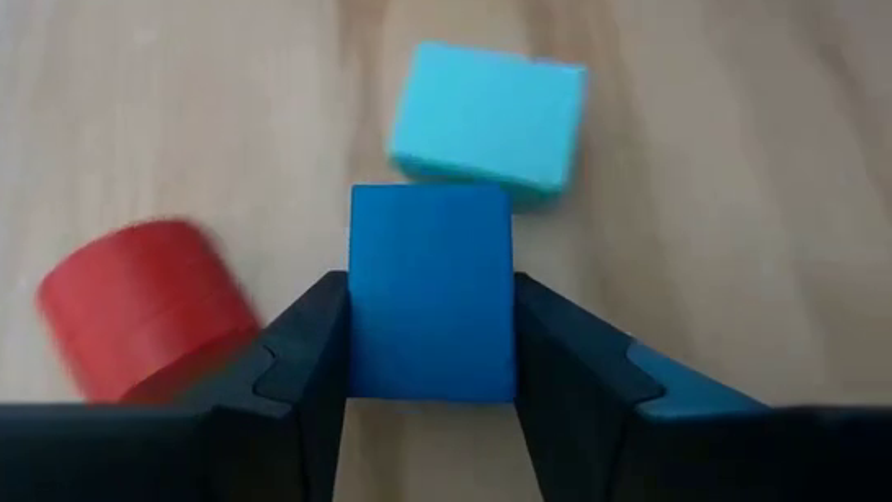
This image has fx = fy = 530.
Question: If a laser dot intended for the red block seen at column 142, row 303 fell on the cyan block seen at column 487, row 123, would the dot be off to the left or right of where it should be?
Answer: Right

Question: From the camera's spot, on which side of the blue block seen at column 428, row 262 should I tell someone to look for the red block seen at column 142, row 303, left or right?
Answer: Left

